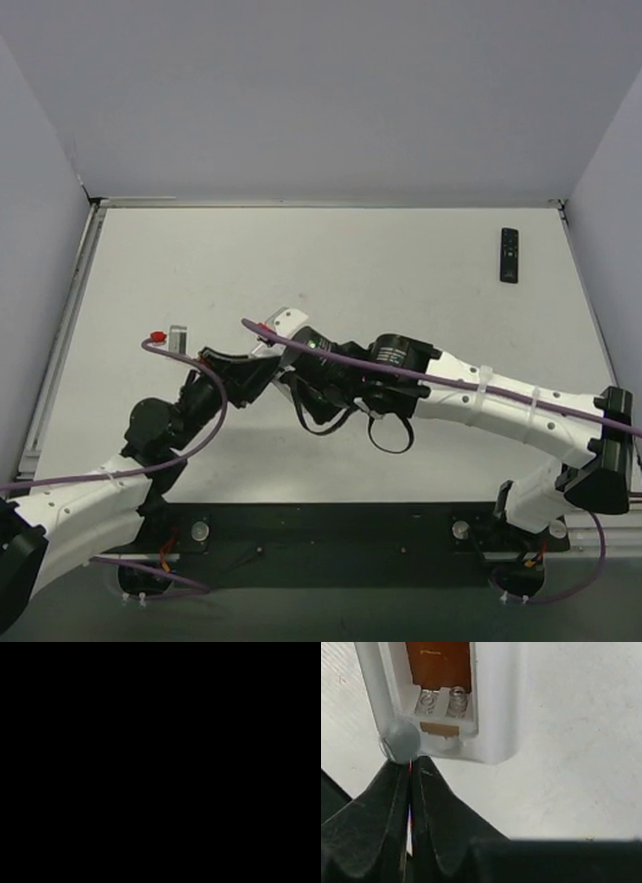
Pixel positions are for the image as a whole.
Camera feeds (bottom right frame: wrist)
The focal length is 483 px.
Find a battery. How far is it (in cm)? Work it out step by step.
Location: (398, 736)
Opposite edges: (380, 741), (420, 741)
Size in pixels = 420 - 380 = 40 px
Actual size ≈ 1.2 cm
Distance = focal length × actual size / size in pixels = 483 × 1.2 / 40 = 14.5 cm
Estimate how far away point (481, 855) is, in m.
0.033
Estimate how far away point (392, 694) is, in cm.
13.8
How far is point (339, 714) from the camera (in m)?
0.345
